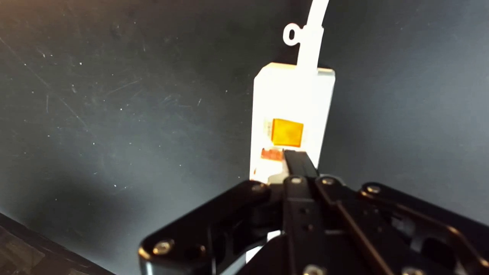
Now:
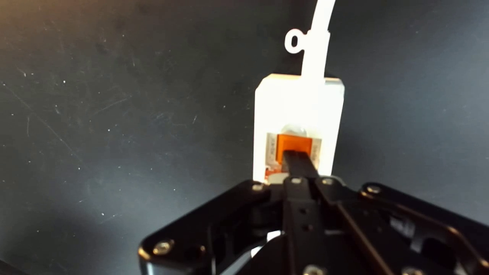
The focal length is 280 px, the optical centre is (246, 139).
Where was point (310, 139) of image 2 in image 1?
[302, 124]
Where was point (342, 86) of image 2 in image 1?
[333, 76]
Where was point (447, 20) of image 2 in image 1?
[428, 19]
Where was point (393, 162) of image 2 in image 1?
[376, 147]
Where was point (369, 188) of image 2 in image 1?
on the gripper
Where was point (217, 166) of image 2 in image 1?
[219, 145]
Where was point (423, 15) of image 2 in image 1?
[407, 14]
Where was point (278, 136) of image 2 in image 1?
[273, 120]
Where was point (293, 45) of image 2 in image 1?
[290, 38]
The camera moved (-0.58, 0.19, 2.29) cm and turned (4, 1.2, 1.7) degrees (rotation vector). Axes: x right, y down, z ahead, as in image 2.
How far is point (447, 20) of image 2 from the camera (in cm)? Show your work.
Same point in image 1: (428, 19)
Lens distortion: small
With the camera's turn undone = (428, 19) rotated by (-4, -1.2, -1.7) degrees = (412, 38)
Disparity in x = 412 - 447 = -35 px
Pixels from centre = 412 - 246 = 166 px
Depth = (focal length * move right - pixels from centre * move ahead) / disparity = (280 * (-0.58) - 166 * 2.29) / (-35) = (-162.4 - 380.14) / (-35) = -542.54 / (-35) = 15.5 cm
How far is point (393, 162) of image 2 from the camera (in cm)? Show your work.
Same point in image 1: (376, 147)
Lens distortion: small
With the camera's turn undone = (376, 147) rotated by (-4, -1.2, -1.7) degrees = (370, 163)
Disparity in x = 370 - 393 = -23 px
Pixels from centre = 370 - 246 = 124 px
Depth = (focal length * move right - pixels from centre * move ahead) / disparity = (280 * (-0.58) - 124 * 2.29) / (-23) = (-162.4 - 283.96) / (-23) = -446.36 / (-23) = 19.4 cm
